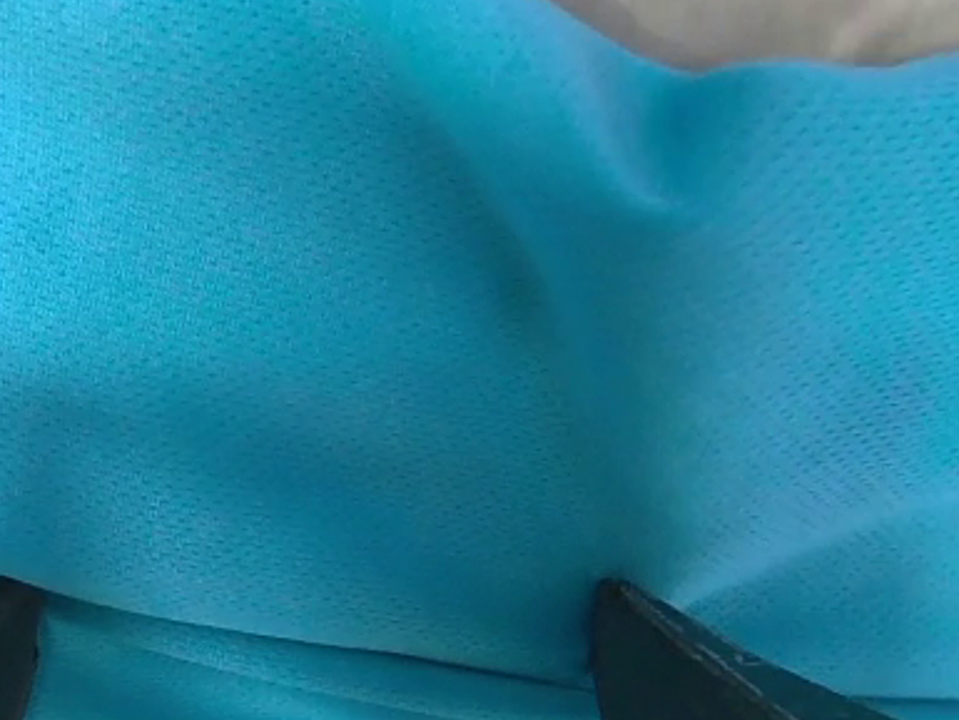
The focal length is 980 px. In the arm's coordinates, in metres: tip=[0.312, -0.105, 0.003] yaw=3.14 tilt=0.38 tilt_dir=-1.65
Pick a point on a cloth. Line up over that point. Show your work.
Cloth: pixel (178, 252)
Going straight down, the gripper lands at: (309, 598)
Error right in the picture ~ -0.014 m
Error up in the picture ~ 0.055 m
Picture right, in the arm's axes = (cos(yaw), sin(yaw)) = (cos(3.14), sin(3.14)) = (-1.000, 0.002)
Picture up, in the arm's axes = (-sin(yaw), cos(yaw)) = (-0.002, -1.000)
Move = error right * picture right + error up * picture up = -0.014 * (-1.000, 0.002) + 0.055 * (-0.002, -1.000) = (0.014, -0.055) m
New position = tip + move = (0.312, -0.105) + (0.014, -0.055) = (0.326, -0.160) m
Distance to move = sqrt(0.014**2 + (-0.055)**2) = 0.057 m
Already lined up (within 0.02 m)? 0.057 >= 0.02, so no
